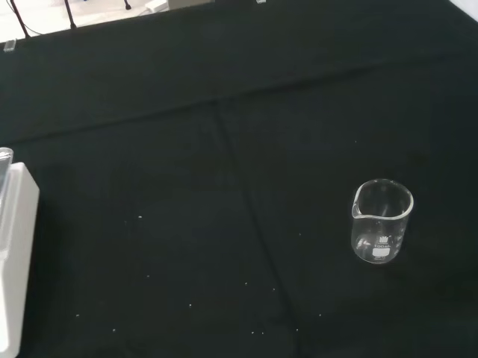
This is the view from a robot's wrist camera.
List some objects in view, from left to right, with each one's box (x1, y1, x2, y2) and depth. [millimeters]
1. white foam box: [0, 163, 40, 358]; 502 mm
2. clear glass container: [0, 148, 13, 258]; 534 mm
3. clear glass beaker: [0, 148, 13, 205]; 534 mm
4. clear glass beaker: [351, 179, 414, 264]; 466 mm

